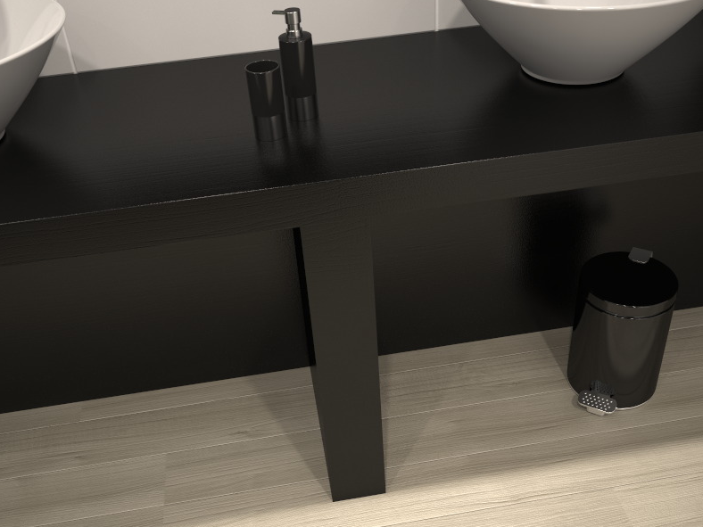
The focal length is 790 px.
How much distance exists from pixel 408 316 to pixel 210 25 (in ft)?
2.98

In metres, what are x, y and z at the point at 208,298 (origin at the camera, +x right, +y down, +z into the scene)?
(-0.37, 0.09, 2.03)

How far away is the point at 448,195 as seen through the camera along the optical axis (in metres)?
1.40

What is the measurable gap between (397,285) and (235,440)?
22.7 inches

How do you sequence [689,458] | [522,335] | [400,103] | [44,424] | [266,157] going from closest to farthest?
[266,157] → [400,103] → [689,458] → [44,424] → [522,335]

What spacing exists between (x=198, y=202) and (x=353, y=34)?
757 mm

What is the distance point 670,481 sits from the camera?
1819mm

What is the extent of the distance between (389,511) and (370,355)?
1.44 ft

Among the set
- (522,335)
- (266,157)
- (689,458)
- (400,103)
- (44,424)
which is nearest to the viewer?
(266,157)

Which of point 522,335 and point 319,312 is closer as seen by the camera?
point 319,312

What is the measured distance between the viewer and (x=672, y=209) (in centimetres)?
210

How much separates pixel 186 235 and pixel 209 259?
602 millimetres

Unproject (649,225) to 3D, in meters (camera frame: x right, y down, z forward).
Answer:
(0.80, -0.10, 2.12)

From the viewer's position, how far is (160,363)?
2.12 metres

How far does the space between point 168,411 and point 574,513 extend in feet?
3.47

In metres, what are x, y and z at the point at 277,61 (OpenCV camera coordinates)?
(-0.17, -0.46, 1.81)

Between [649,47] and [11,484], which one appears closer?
[649,47]

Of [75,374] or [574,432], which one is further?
[75,374]

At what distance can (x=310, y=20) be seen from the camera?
1849 mm

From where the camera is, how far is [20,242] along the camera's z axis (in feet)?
4.33

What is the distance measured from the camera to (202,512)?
72.1 inches

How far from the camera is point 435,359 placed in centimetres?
220

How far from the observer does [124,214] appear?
1.32 metres
